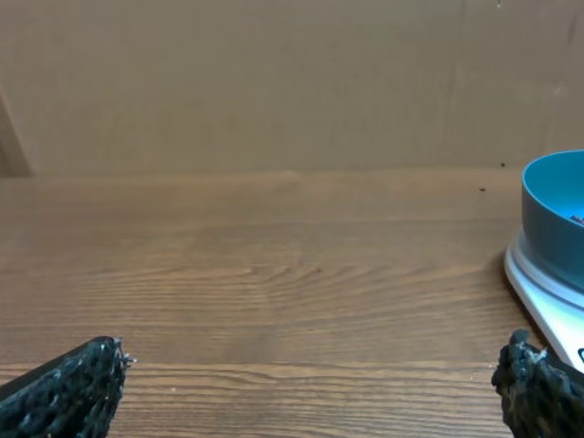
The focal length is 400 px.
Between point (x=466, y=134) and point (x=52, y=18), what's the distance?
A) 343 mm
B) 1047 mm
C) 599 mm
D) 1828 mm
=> C
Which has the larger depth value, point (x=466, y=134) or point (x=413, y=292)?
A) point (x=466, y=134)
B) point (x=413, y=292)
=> A
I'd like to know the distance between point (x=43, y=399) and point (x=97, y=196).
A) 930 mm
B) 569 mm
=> B
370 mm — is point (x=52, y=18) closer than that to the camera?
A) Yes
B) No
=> B
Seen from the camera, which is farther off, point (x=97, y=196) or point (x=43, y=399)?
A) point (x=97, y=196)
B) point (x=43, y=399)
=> A
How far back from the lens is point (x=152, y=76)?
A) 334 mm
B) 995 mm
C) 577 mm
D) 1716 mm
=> C
